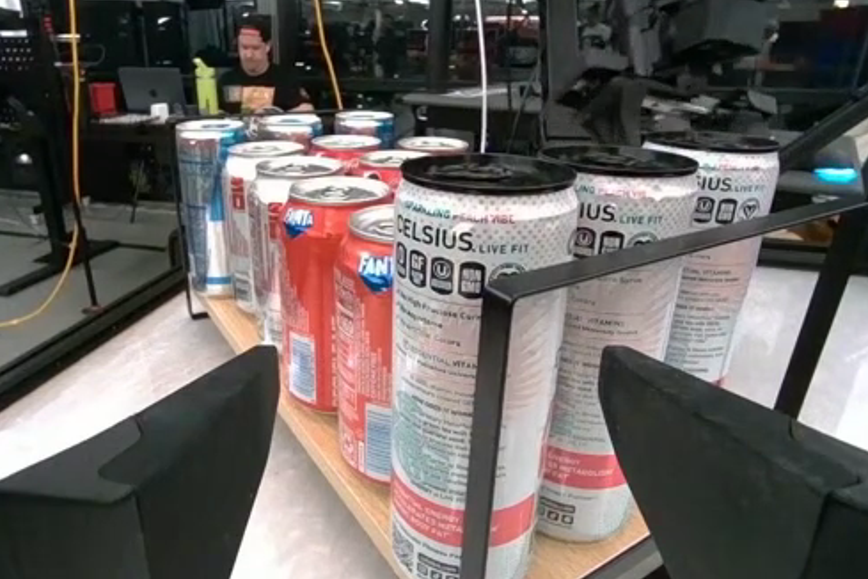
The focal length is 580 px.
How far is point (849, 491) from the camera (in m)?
0.06
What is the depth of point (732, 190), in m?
0.23
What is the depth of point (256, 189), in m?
0.34
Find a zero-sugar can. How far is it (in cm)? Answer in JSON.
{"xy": [364, 269], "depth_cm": 22.9}
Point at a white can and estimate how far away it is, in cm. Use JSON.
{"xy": [739, 162], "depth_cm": 23.1}
